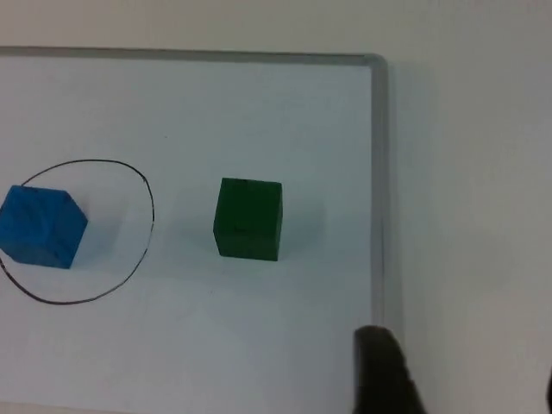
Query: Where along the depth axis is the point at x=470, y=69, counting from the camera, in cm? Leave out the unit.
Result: 54.4
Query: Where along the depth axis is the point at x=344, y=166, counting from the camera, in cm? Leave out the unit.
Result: 48.9
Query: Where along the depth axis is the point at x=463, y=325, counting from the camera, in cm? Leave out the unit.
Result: 41.2
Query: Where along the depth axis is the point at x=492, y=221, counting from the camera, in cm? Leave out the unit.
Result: 45.6
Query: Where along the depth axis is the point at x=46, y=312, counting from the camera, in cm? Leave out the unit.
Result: 43.4
